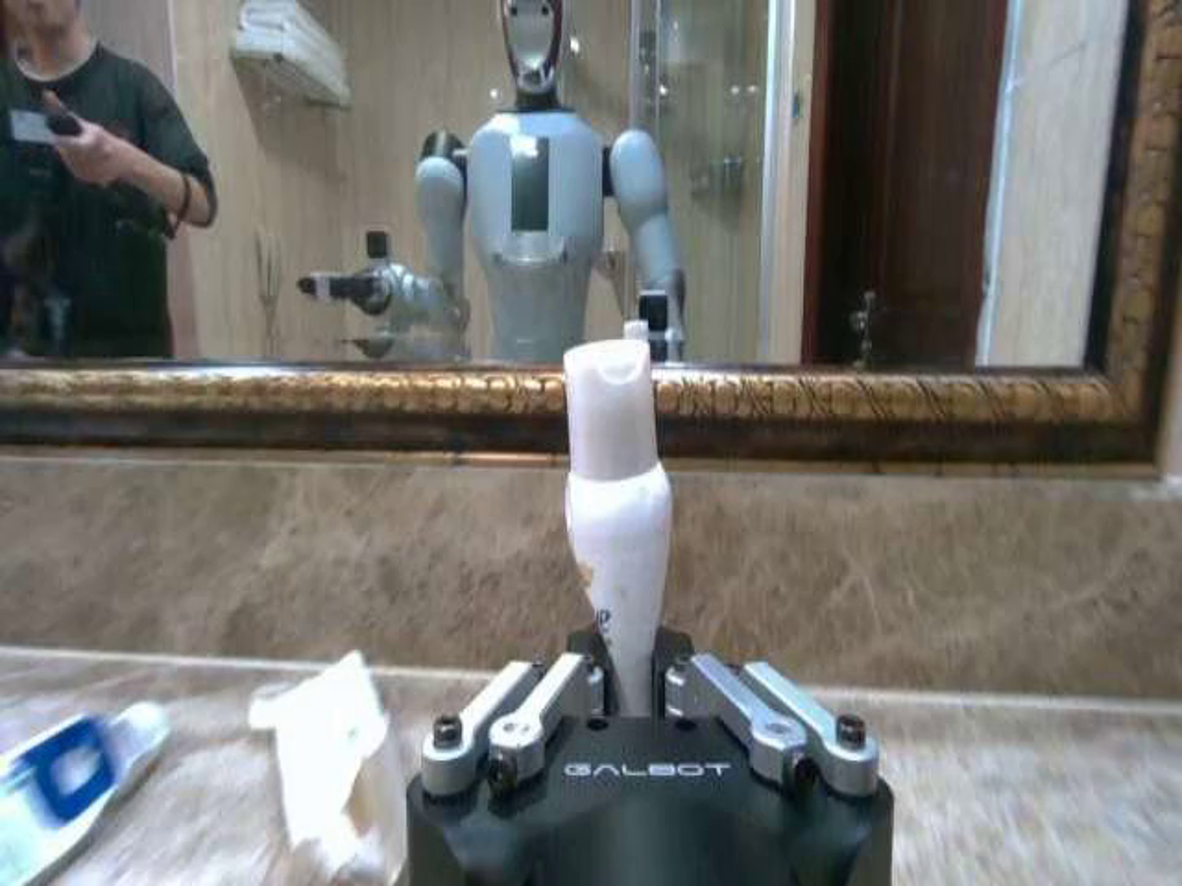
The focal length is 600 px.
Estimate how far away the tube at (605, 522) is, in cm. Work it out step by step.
Physical size ≈ 3.4 cm
Edges: (567, 523), (671, 521)
Size in pixels = sqrt((671 - 567)^2 + (523 - 521)^2) = 104 px
Distance from the camera = focal length * physical size / size in pixels = 600 * 3.4 / 104 = 19.6 cm
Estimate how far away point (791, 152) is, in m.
1.69
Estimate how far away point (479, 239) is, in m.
1.19
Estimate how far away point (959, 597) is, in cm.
41.4
